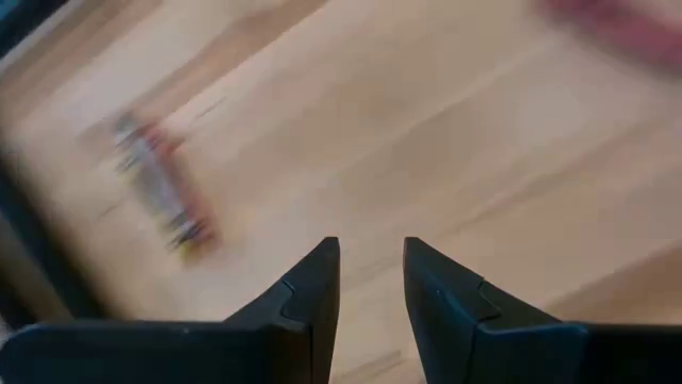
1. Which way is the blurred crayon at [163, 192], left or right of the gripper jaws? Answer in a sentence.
It's left for the blurred crayon at [163, 192].
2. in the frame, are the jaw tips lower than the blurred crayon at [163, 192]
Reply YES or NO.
YES.
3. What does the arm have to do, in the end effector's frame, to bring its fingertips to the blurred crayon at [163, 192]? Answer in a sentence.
You'd move 0.131 meters to the left, 0.022 meters down and 0.121 meters forward.
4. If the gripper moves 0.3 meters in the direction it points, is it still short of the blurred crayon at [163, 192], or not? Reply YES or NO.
NO
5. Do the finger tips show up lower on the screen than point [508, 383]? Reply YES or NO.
NO.
